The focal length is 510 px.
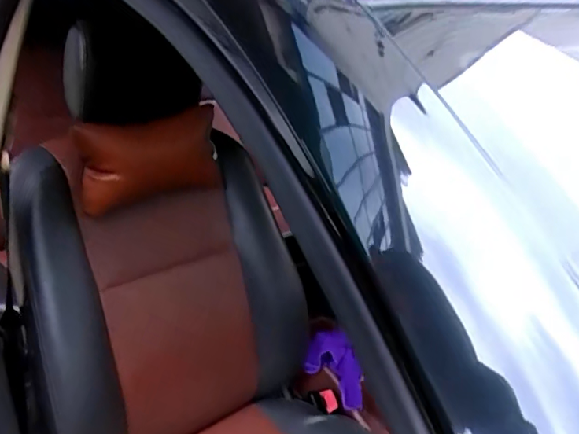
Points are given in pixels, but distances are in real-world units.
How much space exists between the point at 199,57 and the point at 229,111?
0.054 metres

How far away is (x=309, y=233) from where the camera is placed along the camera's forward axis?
24.9 centimetres

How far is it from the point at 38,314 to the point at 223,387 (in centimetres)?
40.6

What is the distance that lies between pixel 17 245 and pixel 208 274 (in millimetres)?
316

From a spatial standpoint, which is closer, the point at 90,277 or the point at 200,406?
the point at 90,277

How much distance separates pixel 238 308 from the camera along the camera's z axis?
100.9 centimetres

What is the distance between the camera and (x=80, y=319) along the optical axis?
0.827m

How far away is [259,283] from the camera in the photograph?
1149 millimetres

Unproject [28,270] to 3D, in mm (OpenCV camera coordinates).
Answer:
(-404, 83, 795)

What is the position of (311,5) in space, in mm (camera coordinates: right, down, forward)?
(12, -114, 277)

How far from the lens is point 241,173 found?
3.404ft

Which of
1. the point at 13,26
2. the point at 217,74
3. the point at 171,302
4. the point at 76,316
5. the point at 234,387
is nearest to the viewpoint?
the point at 217,74

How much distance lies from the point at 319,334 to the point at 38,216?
0.617m

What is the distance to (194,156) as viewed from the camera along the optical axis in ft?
2.985

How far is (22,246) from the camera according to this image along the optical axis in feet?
2.622

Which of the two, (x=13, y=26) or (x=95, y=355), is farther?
(x=95, y=355)

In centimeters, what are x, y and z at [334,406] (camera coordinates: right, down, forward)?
(9.2, 38.5, 104.6)

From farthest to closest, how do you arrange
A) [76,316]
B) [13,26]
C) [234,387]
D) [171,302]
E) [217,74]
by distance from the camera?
[234,387], [171,302], [76,316], [13,26], [217,74]

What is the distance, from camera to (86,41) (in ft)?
2.625

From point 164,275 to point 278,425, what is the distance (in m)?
0.390

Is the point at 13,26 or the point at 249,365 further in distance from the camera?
the point at 249,365

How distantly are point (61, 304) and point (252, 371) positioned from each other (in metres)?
0.438

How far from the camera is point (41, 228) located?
0.803 m
